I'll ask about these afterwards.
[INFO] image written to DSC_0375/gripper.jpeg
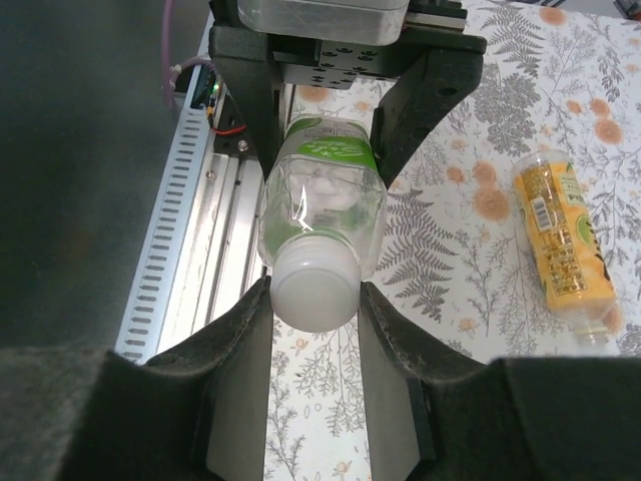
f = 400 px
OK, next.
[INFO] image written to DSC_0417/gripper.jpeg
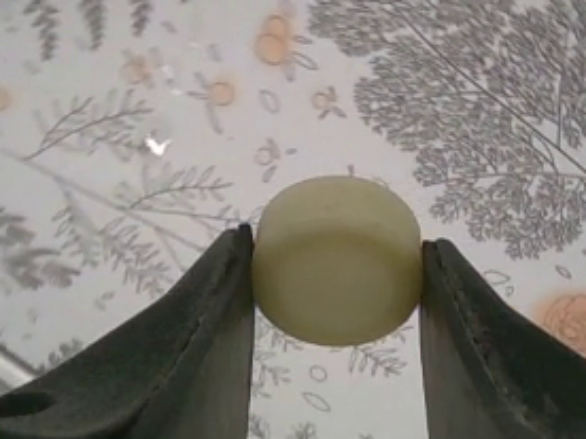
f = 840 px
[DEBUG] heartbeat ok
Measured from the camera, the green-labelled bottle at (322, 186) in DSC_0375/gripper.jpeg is 164 mm away.
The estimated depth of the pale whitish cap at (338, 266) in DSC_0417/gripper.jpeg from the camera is 138 mm.
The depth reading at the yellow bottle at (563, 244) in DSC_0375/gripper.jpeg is 402 mm.
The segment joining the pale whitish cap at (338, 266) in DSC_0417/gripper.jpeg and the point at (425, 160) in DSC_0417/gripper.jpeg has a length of 147 mm.
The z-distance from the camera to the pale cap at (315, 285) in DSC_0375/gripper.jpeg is 134 mm.
